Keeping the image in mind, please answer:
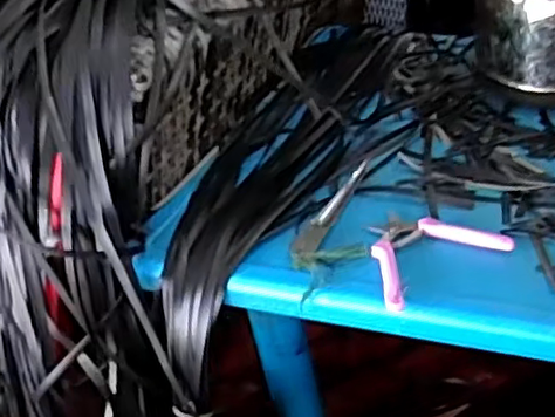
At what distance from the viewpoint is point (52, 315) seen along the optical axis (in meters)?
0.751

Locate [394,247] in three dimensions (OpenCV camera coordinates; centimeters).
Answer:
(11.4, 3.8, 71.0)

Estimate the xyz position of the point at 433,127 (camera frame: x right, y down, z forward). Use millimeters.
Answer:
(193, -100, 892)

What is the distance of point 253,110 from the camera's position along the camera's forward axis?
97.8 centimetres

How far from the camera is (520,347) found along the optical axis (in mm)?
613

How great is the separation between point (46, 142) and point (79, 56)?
83 millimetres

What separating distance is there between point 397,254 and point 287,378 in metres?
0.259

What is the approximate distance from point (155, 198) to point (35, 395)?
0.228m

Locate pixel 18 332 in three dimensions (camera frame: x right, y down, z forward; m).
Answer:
(-0.244, 0.122, 0.774)

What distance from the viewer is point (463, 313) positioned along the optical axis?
0.638 metres

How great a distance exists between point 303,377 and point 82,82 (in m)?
0.415

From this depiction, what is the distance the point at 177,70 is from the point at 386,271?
11.18 inches

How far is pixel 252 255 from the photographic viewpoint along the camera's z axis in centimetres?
72.7

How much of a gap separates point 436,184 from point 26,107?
0.402 metres

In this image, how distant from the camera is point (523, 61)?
2.969 feet

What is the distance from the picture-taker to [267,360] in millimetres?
869

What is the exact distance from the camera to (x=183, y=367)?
74.0cm

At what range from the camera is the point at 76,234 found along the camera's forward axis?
28.22 inches
